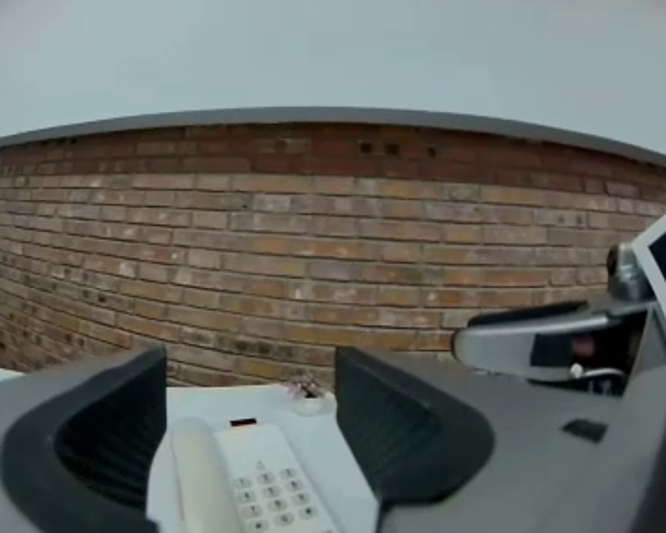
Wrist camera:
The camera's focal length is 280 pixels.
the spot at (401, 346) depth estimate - 78.3 cm
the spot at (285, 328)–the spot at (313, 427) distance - 30.7 cm
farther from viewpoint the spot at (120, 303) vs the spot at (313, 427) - The spot at (120, 303)
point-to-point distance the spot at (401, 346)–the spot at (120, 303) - 83.9 cm
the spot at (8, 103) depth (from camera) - 52.1 cm
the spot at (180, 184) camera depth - 73.0 cm
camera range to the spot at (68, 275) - 71.1 cm
